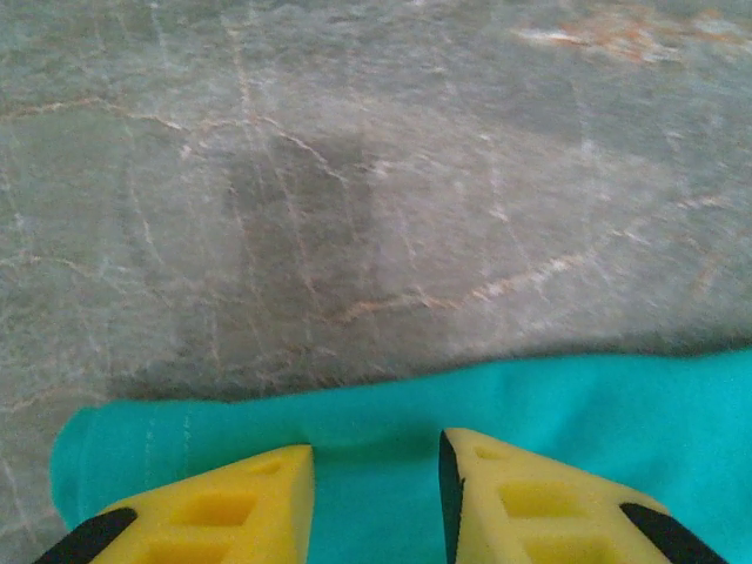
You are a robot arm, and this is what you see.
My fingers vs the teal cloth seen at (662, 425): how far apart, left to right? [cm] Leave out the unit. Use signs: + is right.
6.7

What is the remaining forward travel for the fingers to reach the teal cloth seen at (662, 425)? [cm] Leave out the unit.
1.4

